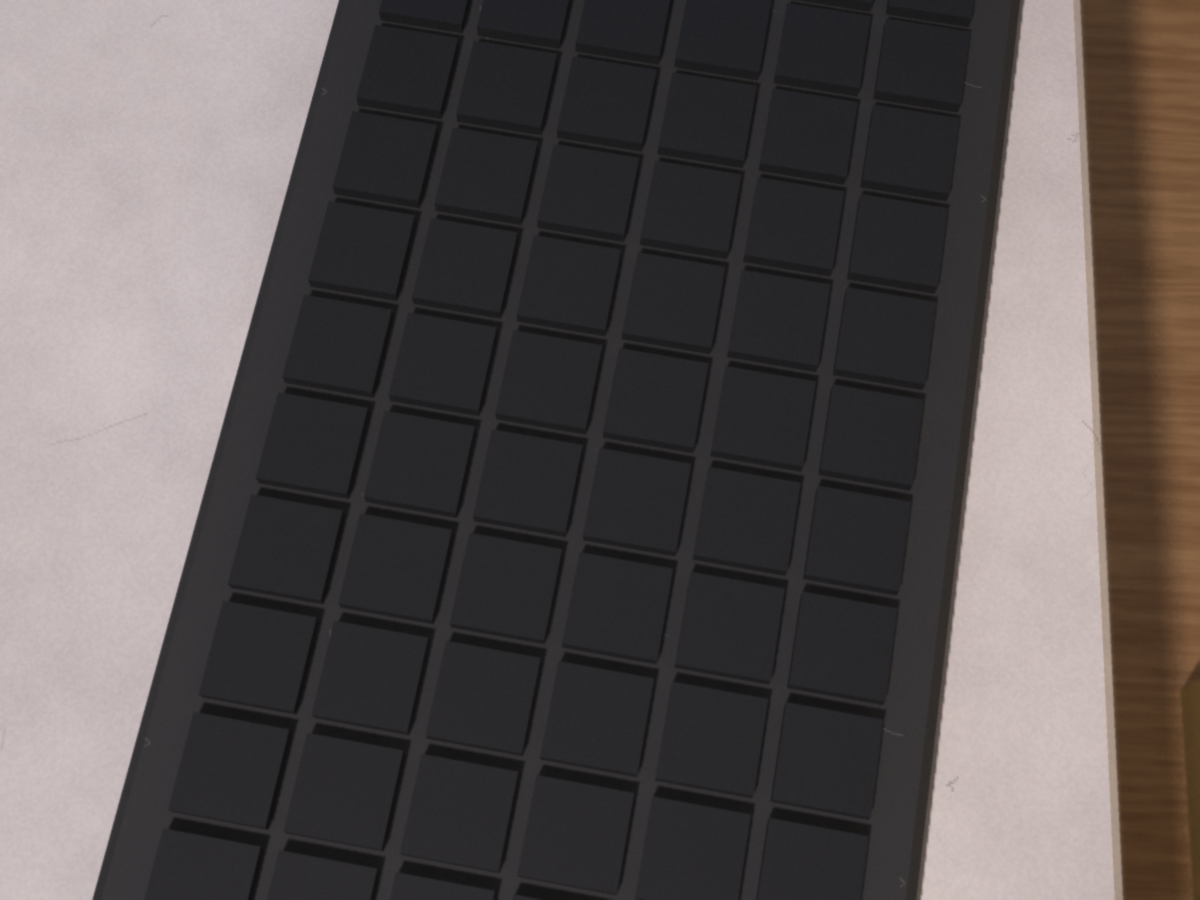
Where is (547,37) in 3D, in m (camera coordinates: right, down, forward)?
(-0.010, -0.078, 0.320)

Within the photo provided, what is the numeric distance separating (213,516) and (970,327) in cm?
13.7

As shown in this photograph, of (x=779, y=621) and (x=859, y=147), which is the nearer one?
(x=779, y=621)

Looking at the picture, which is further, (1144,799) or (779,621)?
(1144,799)

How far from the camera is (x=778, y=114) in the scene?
31.4 centimetres

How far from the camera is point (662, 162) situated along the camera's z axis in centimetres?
31.1

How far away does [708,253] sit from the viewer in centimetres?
30.7

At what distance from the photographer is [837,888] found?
0.27m

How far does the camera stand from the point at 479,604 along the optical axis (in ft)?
0.93

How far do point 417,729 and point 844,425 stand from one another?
0.09 meters

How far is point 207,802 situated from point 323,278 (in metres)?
0.09

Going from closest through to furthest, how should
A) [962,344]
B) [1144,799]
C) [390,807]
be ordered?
[390,807]
[962,344]
[1144,799]

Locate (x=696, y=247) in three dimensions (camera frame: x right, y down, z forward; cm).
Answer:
(1.7, -3.7, 30.5)

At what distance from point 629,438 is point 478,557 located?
1.32 inches

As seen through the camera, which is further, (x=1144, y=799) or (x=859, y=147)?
(x=1144, y=799)

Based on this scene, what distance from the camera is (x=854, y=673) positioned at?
10.99 inches

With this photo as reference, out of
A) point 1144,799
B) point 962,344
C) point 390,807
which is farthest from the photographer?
point 1144,799

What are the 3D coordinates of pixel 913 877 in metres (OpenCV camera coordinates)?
(0.050, 0.069, 0.272)

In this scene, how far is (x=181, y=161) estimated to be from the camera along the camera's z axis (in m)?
0.33

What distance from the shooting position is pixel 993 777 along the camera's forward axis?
0.29m

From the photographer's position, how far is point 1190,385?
1.23 metres

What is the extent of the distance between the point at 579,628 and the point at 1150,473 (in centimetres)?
100.7

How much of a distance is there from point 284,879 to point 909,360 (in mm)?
137
